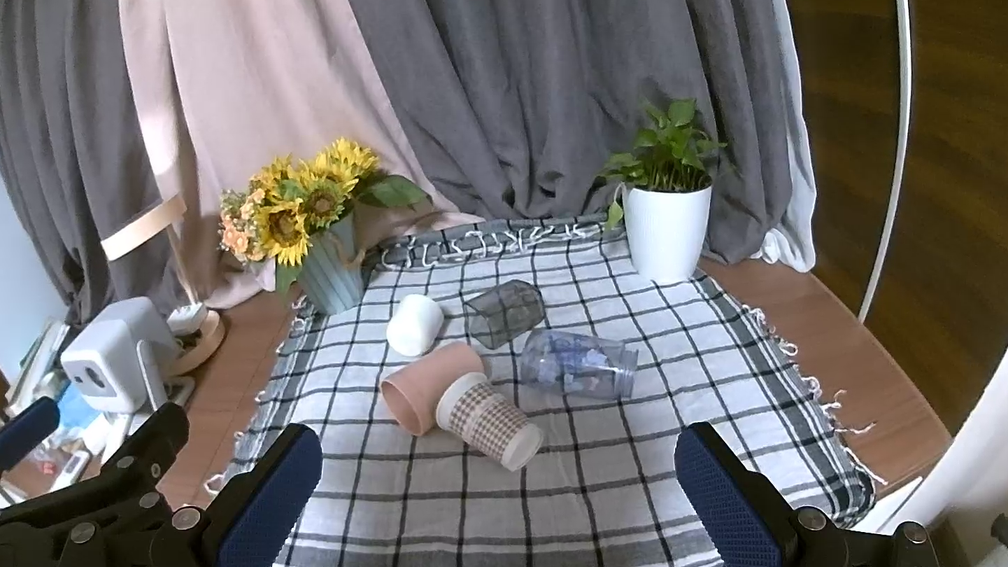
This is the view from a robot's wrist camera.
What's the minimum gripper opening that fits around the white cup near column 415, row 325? approx. 0.064 m
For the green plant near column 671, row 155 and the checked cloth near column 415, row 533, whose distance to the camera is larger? the green plant
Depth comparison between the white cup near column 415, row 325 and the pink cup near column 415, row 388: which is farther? the white cup
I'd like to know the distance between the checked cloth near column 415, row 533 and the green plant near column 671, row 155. approx. 0.554 m
